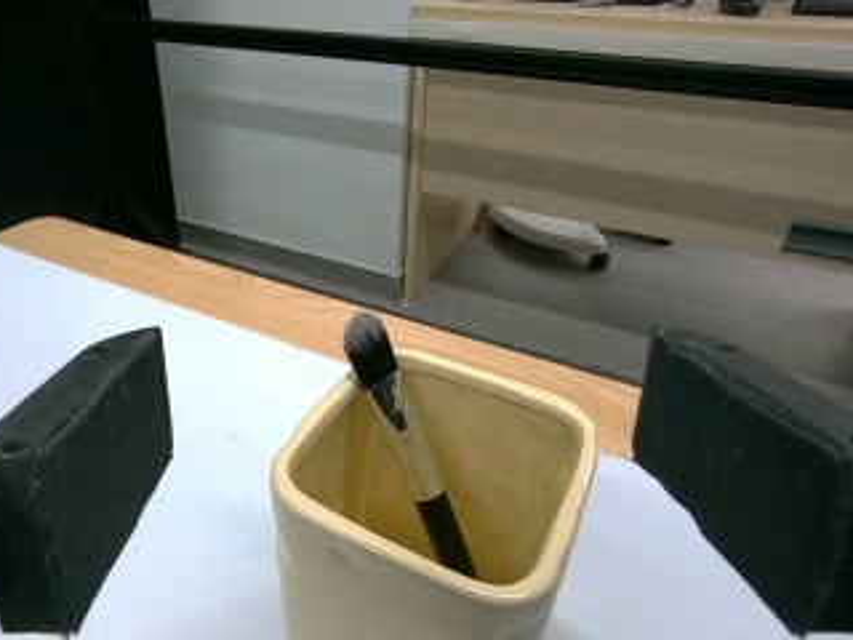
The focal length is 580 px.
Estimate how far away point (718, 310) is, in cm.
158.3
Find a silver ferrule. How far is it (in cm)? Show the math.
Pixel: (403, 430)
Edges: (382, 381), (431, 496)
Size in pixels = √((431 - 382)² + (496 - 381)²) = 125 px
True size ≈ 4.4 cm
Depth = focal length × true size / size in pixels = 580 × 4.4 / 125 = 20.4 cm
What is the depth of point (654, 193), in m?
1.192
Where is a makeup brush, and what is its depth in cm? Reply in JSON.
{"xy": [369, 348], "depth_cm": 19.2}
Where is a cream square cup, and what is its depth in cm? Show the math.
Pixel: (369, 588)
Edges: (273, 494), (585, 494)
Size in pixels = 585 - 273 = 312 px
True size ≈ 8.3 cm
Depth = focal length × true size / size in pixels = 580 × 8.3 / 312 = 15.4 cm
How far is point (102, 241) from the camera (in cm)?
57.9
